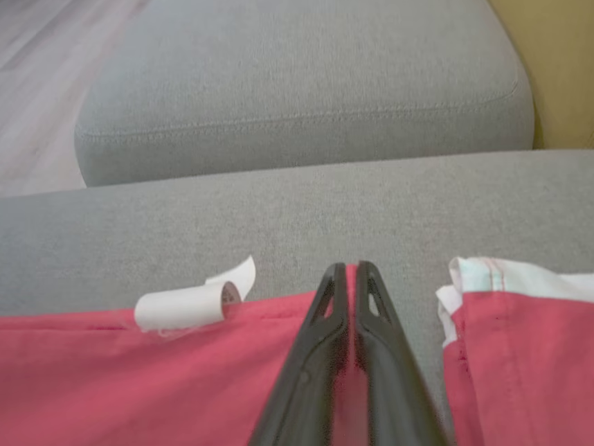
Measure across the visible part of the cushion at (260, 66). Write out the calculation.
True size ≈ 49.7 cm
Edges: (96, 80), (511, 45)
Size in the image = √((511 − 96)² + (80 − 45)²) = 416 px
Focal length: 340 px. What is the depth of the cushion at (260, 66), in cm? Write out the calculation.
Depth = focal length × true size / size in the image = 340 × 49.7 / 416 = 40.6 cm
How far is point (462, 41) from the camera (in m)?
0.386
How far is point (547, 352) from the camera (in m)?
0.123
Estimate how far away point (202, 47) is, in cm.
40.0
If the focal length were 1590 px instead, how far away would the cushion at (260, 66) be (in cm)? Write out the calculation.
Depth = focal length × true size / size in the image = 1590 × 49.7 / 416 = 190.0 cm
